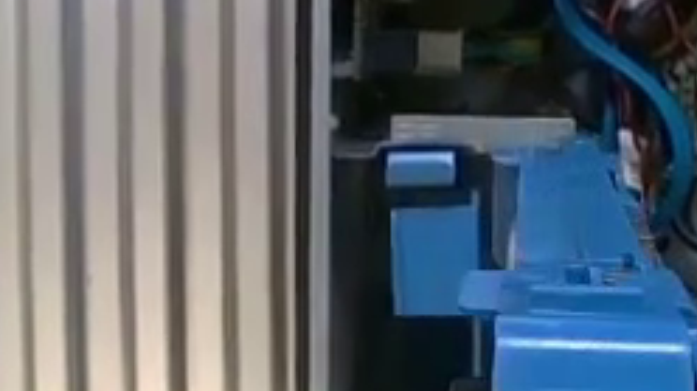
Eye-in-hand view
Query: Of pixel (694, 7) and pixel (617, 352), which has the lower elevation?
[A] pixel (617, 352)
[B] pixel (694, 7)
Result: B
